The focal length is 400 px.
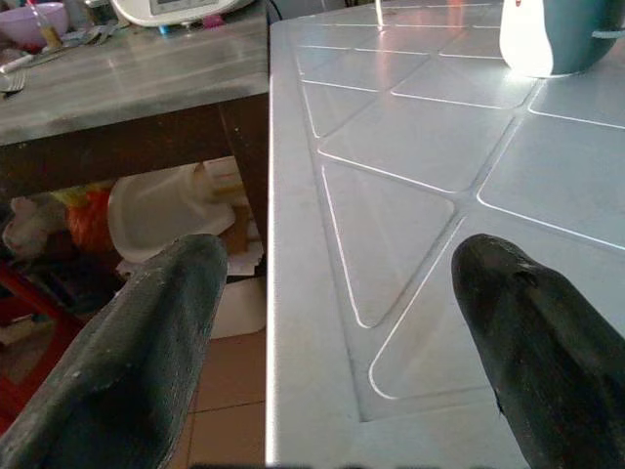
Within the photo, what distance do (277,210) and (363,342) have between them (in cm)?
9.6

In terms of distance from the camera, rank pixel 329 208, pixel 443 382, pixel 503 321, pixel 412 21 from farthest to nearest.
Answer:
pixel 412 21, pixel 329 208, pixel 443 382, pixel 503 321

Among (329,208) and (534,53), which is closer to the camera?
(329,208)

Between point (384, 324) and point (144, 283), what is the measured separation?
0.088 meters

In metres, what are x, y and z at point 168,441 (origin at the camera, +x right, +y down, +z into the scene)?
(-0.025, 0.035, 0.068)

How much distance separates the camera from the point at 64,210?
44.00 inches

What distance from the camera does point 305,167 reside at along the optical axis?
0.239 m

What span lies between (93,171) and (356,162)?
40.3 centimetres

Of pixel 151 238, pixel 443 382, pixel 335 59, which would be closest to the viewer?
pixel 443 382

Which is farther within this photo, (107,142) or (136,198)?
(136,198)

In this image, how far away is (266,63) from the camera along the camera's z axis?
0.453 metres

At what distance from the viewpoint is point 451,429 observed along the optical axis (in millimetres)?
105

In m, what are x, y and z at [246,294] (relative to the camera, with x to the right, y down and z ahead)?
(-0.157, 0.142, 0.942)

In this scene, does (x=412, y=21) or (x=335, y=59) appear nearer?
(x=335, y=59)

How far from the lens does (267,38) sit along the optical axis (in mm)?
563

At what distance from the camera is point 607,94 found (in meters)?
0.255

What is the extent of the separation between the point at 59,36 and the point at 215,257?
3.178 ft

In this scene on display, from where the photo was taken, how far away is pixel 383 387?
0.118 meters

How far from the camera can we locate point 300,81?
380mm

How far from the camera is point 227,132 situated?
47.0 centimetres

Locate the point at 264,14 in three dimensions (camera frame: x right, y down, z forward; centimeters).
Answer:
(-8.8, -39.6, 71.5)

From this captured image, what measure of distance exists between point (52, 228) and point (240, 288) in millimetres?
597

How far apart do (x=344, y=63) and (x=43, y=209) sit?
102.6 cm
